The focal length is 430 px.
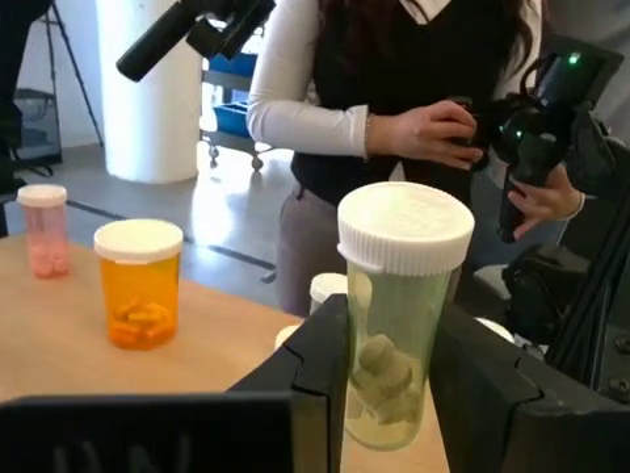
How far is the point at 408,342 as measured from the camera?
8.8 centimetres

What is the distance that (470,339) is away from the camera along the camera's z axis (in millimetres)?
75

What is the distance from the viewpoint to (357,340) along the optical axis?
9.3cm

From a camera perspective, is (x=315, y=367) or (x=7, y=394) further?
(x=7, y=394)

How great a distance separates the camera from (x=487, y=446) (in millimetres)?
63

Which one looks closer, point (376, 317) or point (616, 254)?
point (376, 317)

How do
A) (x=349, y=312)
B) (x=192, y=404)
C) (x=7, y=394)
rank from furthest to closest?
(x=7, y=394) → (x=349, y=312) → (x=192, y=404)

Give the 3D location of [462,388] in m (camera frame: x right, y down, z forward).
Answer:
(0.026, 0.027, 0.073)

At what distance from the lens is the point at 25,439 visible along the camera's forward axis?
1.47 inches

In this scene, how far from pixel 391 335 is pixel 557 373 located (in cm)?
3.3

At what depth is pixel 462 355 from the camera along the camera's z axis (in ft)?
0.239

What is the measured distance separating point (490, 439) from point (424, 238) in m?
0.035

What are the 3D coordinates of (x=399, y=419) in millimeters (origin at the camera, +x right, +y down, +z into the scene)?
(20, 43, 98)

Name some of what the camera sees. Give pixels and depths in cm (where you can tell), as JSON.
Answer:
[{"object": "person", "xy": [386, 118]}, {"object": "greenish medicine bottle", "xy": [386, 355], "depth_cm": 9.0}, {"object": "cap", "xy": [406, 230], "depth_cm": 8.0}]

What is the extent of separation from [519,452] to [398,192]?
0.056m

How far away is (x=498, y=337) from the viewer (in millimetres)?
77

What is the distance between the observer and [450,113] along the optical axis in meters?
0.461
